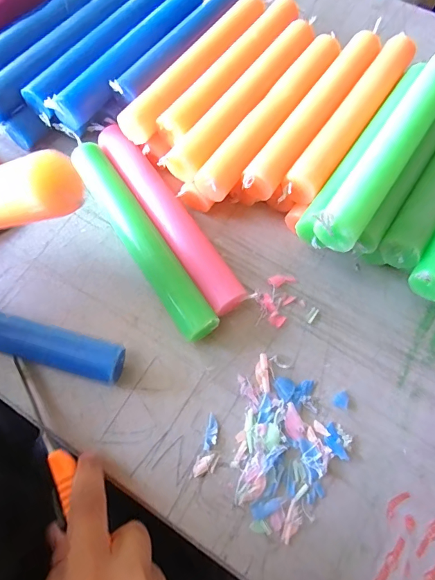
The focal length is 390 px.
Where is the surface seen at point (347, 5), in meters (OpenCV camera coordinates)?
(0.154, -0.336, 0.462)

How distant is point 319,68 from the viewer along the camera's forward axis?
347mm

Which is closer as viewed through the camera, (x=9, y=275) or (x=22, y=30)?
(x=9, y=275)

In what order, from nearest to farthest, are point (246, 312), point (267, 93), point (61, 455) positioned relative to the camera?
1. point (61, 455)
2. point (246, 312)
3. point (267, 93)

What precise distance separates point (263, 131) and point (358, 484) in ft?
0.890

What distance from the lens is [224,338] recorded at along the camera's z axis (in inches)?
11.73

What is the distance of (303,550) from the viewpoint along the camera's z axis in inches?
9.72

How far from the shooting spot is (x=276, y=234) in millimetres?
335

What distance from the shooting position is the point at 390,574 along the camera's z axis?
21.1cm

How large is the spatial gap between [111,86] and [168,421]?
0.280 m

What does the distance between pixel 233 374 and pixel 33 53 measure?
12.93 inches

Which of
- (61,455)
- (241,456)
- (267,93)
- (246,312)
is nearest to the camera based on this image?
(61,455)

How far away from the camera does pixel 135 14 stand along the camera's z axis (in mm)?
368

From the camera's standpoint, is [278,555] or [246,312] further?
[246,312]

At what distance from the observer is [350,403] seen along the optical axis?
0.915 feet

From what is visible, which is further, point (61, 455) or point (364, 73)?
point (364, 73)

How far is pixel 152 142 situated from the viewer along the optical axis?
336 millimetres

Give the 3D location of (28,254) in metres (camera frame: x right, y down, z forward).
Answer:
(-0.158, -0.030, 0.325)

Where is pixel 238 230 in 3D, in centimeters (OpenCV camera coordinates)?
(1.8, -5.2, 33.8)

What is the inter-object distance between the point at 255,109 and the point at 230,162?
6.4cm

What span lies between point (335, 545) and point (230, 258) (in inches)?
8.44

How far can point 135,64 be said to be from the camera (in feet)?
1.137

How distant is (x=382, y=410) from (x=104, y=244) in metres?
0.250
